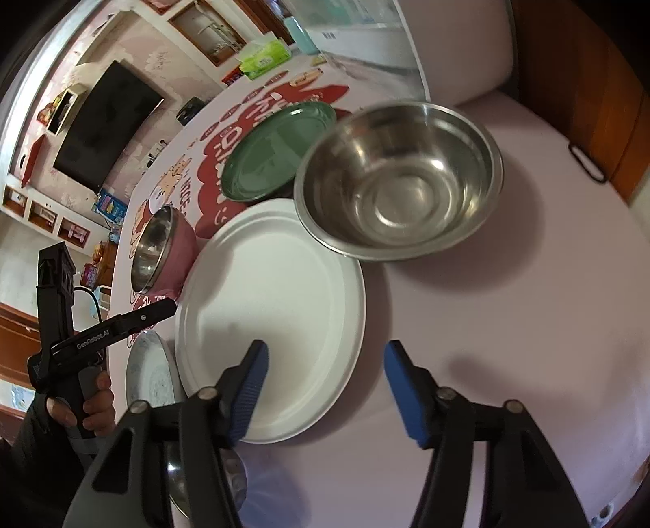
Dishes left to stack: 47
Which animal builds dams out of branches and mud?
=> The beaver
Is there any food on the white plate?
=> No, the white plate is empty.
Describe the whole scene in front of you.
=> Several plates and bowls, including a white plate, a green plate and a shiny metal bowl, sit on a pale table with a red and white pattern on part of it. A hand on the left holds a black device. Behind it, tilted on its side, is a room with a dark television on the wall and some small shelves.
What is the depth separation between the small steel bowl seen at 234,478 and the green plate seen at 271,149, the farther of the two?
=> ~14.3 cm
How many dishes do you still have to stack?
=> I still have 47 dishes to stack.
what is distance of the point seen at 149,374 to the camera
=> ~27.7 cm
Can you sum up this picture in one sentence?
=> Two black gripper jaws with blue tips reach toward plates and bowls on a pale pink table, while someone holds another black device off to the left.
